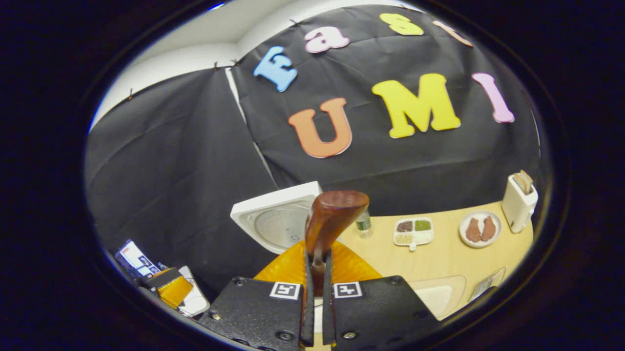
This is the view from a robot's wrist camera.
Distance of pixel 217,274 from the lens? 737 millimetres
Between the dark brown wooden spoon at 332,217 and pixel 436,114, how far is it? 738 millimetres
What is the depth value of pixel 394,242? 496 millimetres
